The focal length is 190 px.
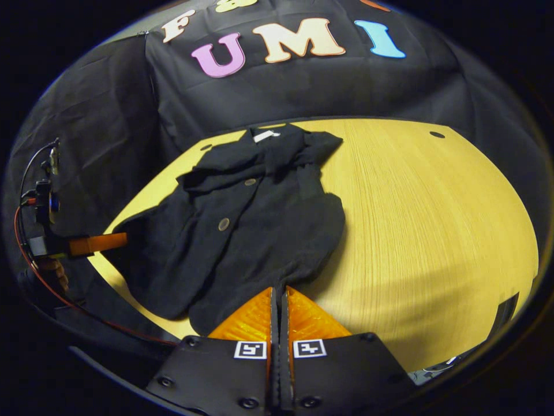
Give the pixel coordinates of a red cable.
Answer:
[47, 285]

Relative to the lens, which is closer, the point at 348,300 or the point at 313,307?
the point at 313,307

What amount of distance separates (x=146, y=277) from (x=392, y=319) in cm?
31.1

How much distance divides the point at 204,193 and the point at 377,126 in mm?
548

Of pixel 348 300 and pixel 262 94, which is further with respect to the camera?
pixel 262 94

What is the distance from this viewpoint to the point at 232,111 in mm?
868

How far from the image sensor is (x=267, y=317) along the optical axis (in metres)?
0.09

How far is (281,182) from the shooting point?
1.055 feet

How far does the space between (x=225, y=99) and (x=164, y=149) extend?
49.8 centimetres

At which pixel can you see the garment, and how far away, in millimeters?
(249, 231), 252 millimeters

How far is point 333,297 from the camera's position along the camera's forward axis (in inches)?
6.40

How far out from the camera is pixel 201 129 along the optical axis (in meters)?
0.97

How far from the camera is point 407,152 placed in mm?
344

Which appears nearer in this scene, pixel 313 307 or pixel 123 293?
pixel 313 307

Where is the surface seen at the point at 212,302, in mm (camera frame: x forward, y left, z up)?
(177, 72, -117)

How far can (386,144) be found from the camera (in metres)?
0.39

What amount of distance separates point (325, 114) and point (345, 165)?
1.983 feet

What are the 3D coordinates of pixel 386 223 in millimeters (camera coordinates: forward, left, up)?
(216, -142, -20)

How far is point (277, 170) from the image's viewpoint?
1.058ft

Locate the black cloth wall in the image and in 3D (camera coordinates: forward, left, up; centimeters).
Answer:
(312, 86), at (68.7, -15.9, 62.4)
